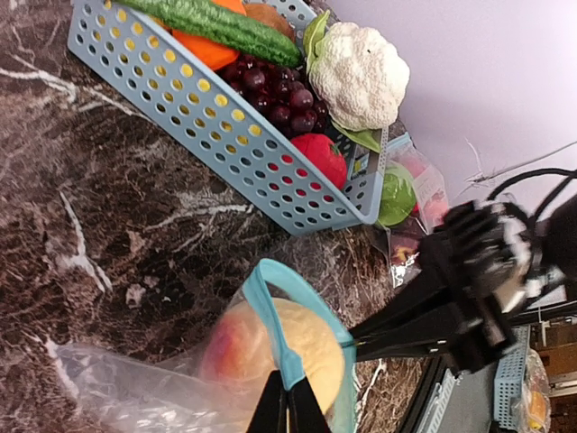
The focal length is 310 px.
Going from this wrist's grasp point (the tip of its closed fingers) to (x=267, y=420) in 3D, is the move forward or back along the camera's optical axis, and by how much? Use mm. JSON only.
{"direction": "back", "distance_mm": 29}

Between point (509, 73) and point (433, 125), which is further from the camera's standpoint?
point (433, 125)

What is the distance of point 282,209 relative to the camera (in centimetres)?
25.6

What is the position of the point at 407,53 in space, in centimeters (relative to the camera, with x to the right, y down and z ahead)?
(28.7, -37.2, 59.5)

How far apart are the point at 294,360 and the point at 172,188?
0.173 meters

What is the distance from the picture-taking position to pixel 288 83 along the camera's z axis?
0.251 meters

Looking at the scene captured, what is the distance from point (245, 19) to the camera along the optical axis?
0.603 ft

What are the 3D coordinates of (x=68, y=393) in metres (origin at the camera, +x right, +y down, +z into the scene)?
(-0.126, 0.105, 0.133)

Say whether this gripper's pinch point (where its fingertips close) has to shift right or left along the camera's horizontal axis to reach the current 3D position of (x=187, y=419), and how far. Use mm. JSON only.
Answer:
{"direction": "left", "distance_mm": 64}

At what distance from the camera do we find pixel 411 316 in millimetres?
181

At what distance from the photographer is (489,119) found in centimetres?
54.6

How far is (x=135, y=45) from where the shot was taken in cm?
16.4

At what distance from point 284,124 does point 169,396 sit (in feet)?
0.755

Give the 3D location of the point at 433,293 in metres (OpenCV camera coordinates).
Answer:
(0.094, 0.047, 0.171)

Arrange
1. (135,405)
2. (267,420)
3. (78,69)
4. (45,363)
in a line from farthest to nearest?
(78,69), (135,405), (45,363), (267,420)

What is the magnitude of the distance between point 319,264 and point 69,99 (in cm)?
26.7

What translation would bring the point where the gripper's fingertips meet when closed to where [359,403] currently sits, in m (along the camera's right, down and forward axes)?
(0.083, 0.147, 0.194)

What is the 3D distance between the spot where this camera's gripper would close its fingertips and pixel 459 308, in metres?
0.122

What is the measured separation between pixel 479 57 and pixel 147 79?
0.651 metres

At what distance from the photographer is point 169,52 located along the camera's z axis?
16.3cm

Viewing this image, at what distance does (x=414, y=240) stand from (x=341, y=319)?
123 millimetres

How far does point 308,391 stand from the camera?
0.076m

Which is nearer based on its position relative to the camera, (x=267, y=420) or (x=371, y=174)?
(x=267, y=420)

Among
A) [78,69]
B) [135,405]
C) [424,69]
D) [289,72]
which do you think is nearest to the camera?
[135,405]

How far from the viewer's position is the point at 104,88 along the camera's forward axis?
0.202 meters

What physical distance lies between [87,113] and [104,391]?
192 millimetres
